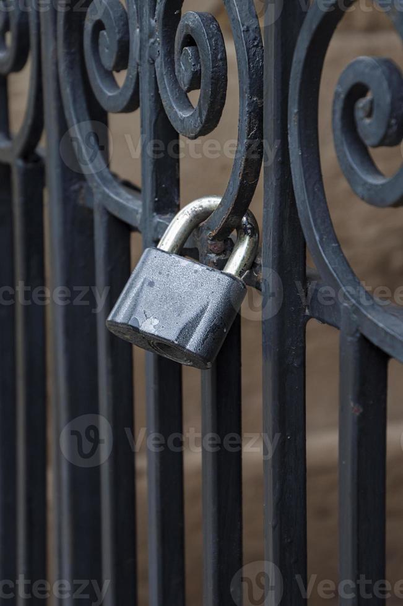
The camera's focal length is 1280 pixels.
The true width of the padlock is 0.053 m.
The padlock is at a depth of 0.609 m.
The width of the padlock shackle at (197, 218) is 0.044 m.
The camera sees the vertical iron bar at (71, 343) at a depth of 0.820 m.
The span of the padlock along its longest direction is 0.083 m.
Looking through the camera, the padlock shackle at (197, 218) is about 0.641 m away.
